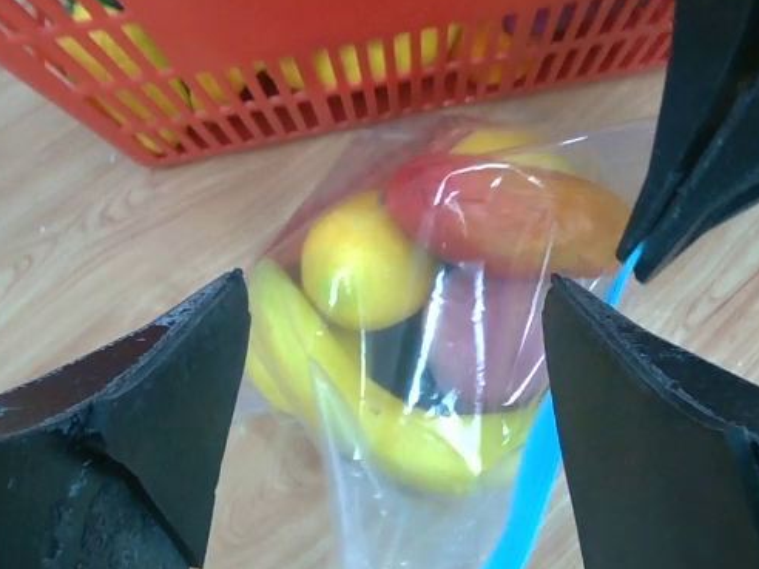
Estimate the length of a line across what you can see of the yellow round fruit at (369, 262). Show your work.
Actual size ≈ 5.2 cm
Edge pixels: (317, 309), (401, 234)
Apparent size = √((401 − 317)² + (309 − 234)²) = 113 px
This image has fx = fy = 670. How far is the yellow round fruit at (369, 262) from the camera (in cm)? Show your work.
Distance = focal length × actual size ÷ apparent size = 670 × 5.2 ÷ 113 = 30.8 cm
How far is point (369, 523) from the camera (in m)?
0.35
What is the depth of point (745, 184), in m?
0.20
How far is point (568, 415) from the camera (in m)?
0.13
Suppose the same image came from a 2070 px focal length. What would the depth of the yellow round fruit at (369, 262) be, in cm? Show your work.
Distance = focal length × actual size ÷ apparent size = 2070 × 5.2 ÷ 113 = 95.3 cm
